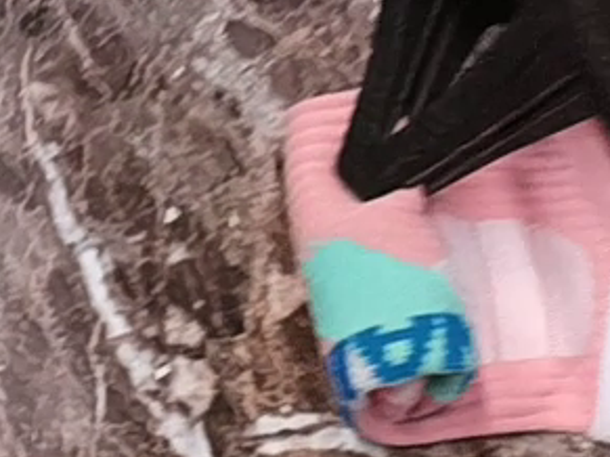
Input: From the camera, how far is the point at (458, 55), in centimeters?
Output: Around 18.0 centimeters.
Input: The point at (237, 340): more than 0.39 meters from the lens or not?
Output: No.
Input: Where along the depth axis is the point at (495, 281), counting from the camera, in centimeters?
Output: Somewhere near 18.3 centimeters.
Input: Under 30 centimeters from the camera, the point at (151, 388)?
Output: Yes.
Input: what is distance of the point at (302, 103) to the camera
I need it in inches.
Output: Around 7.8 inches.
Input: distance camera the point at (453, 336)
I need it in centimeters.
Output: The depth is 14.1 centimeters.
